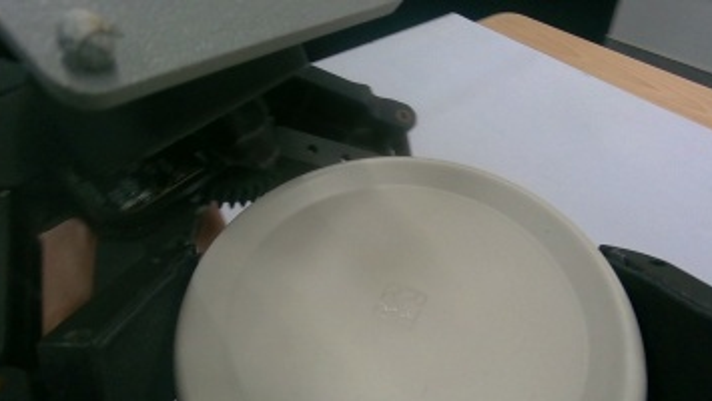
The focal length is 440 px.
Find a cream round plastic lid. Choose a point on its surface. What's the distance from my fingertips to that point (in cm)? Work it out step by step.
Where the fingertips would meet: at (388, 265), depth ~ 11.2 cm
Cream round plastic lid: at (410, 345), depth ~ 7.0 cm
Forward = object depth - fingertip depth = 7.0 - 11.2 = -4.2 cm
Right of the fingertips ~ 0.0 cm
Down from the fingertips ~ 1.0 cm
Distance = sqrt(forward**2 + right**2 + down**2) = sqrt((-4.2)**2 + 0.0**2 + 1.0**2) = 4.3 cm
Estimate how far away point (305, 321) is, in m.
0.07
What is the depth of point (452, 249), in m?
0.08
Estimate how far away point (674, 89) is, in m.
0.42
